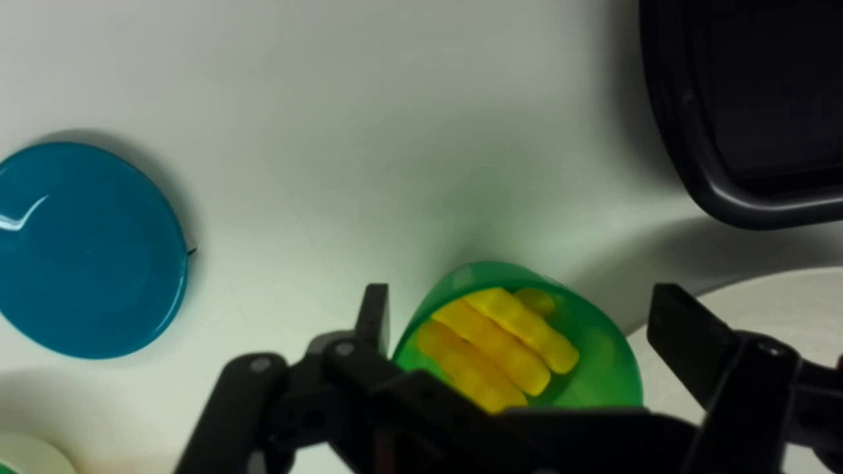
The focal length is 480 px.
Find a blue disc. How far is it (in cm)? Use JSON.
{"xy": [92, 250], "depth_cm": 21.6}
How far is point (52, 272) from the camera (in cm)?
21.9
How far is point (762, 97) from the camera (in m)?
0.198
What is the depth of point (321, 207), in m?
0.213
